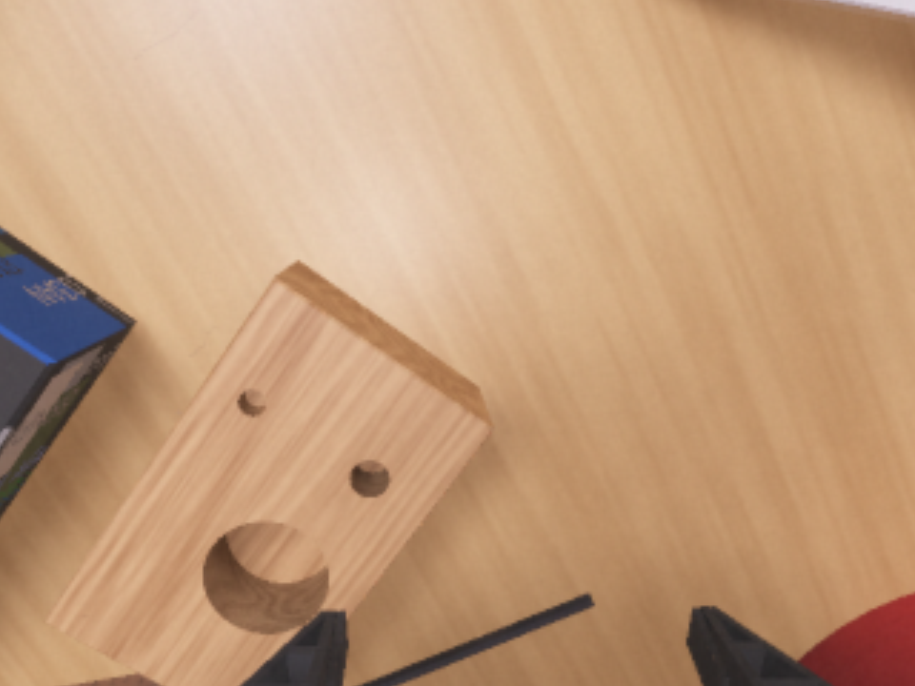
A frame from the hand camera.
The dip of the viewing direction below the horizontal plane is 79°.
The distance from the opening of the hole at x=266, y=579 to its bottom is 2 cm.
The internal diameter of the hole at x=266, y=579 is 2 cm.
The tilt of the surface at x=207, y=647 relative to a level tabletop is 0°.
